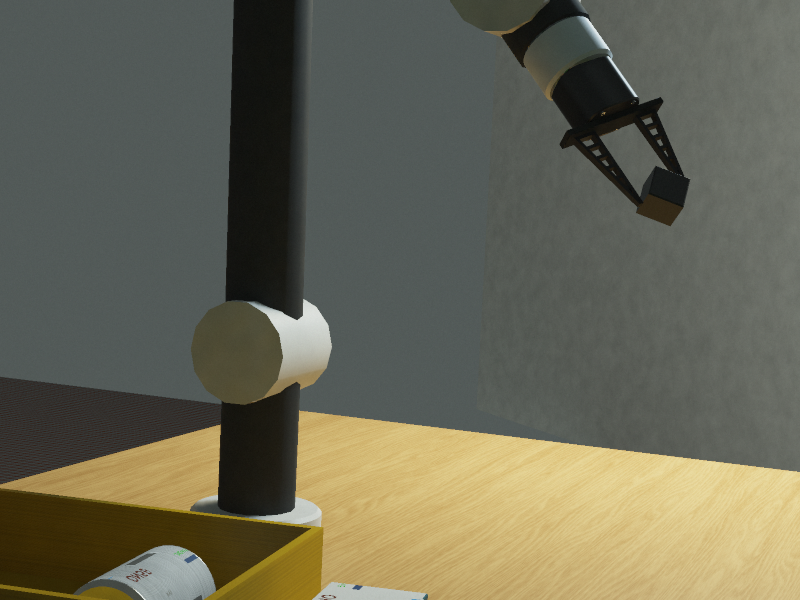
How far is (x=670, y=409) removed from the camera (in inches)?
199.75

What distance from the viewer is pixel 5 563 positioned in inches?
49.28

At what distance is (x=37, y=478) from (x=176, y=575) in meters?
0.653

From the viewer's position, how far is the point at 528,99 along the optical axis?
5938 mm

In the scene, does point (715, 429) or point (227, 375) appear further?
point (715, 429)

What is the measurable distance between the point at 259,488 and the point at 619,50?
426.3cm

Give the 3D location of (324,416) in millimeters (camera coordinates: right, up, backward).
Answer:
(-115, -177, -2155)

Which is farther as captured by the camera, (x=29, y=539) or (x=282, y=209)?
(x=282, y=209)

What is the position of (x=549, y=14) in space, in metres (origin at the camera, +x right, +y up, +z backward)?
(0.133, 0.254, -1.262)

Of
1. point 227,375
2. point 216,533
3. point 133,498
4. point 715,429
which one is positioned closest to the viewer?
point 216,533

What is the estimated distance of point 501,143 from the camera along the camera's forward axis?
613.2 centimetres

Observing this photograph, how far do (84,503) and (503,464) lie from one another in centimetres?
75.0

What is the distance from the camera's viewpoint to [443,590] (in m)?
1.270

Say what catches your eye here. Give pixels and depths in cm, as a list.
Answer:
- block (663, 195): 121.2 cm

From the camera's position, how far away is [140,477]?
1670 mm

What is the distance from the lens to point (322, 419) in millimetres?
2127

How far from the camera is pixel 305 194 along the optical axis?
1374mm

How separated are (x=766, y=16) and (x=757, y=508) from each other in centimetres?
328.5
